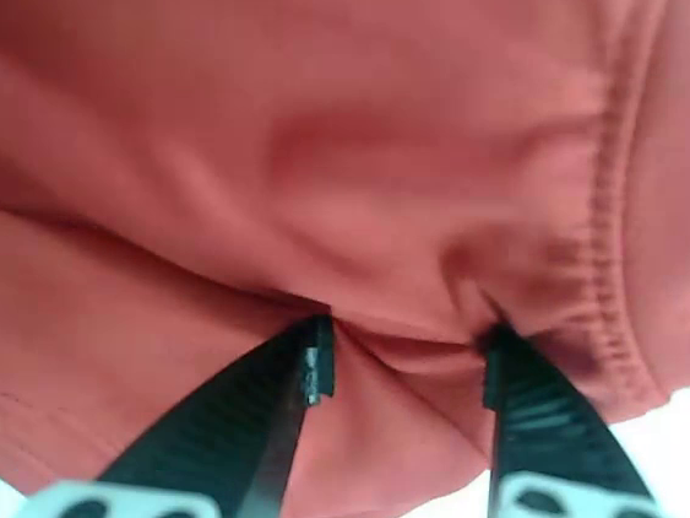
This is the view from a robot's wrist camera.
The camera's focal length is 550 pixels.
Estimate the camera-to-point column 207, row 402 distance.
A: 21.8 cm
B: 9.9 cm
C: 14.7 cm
B
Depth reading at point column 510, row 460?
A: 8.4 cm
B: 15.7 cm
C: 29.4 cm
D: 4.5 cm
A
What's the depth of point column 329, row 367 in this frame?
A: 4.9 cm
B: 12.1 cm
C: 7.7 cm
B
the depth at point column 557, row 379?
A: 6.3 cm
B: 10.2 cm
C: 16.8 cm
B
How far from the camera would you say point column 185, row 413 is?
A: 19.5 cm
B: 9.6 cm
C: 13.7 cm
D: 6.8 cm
B
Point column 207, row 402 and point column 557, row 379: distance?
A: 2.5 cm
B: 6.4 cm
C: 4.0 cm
B
